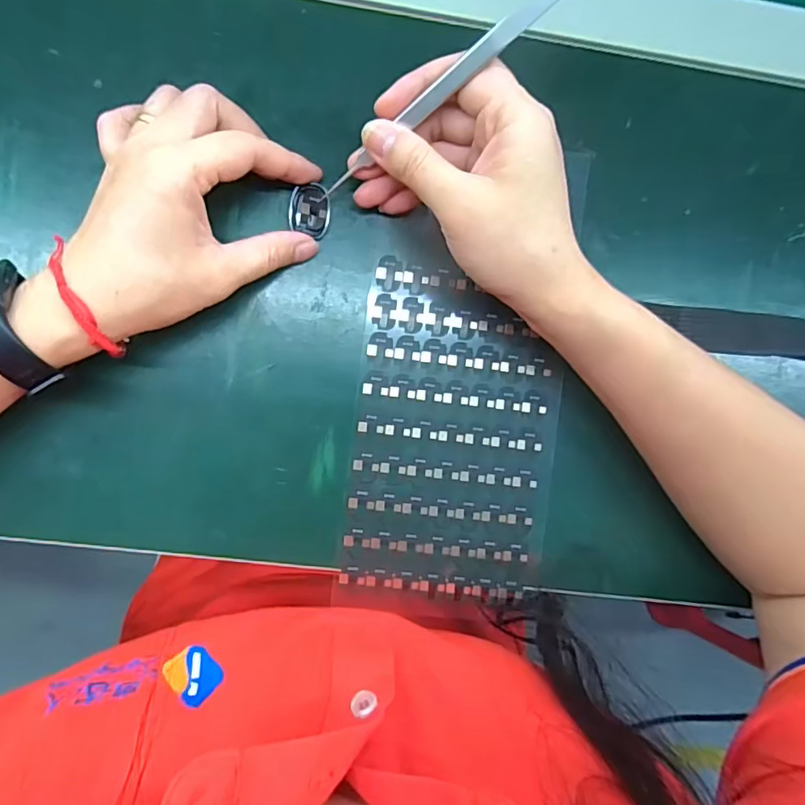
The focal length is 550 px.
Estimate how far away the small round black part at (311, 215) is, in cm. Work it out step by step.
Opposite edges: (314, 183), (314, 240)
Physical span ≈ 3.0 cm
Span in the image = 240 − 183 = 57 px
Distance from the camera = focal length × physical span ÷ span in the image = 550 × 3.0 ÷ 57 = 28.9 cm
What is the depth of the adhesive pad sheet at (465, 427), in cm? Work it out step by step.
Opposite edges: (456, 271), (421, 593)
Physical span ≈ 17.7 cm
Span in the image = √((456 − 421)² + (593 − 271)²) = 324 px
Distance from the camera = focal length × physical span ÷ span in the image = 550 × 17.7 ÷ 324 = 30.0 cm
